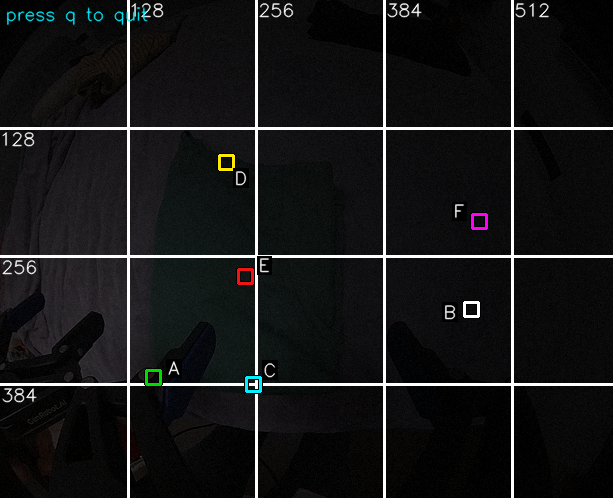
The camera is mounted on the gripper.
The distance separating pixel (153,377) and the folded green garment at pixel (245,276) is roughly 19 centimetres.
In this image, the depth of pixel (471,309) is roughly 25 centimetres.
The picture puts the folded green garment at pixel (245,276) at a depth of 26 centimetres.
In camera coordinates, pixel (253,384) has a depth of 24 centimetres.
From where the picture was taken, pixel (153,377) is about 7 centimetres away.
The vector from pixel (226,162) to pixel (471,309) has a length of 39 centimetres.
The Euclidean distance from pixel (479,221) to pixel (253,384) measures 38 centimetres.
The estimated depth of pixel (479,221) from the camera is 27 centimetres.
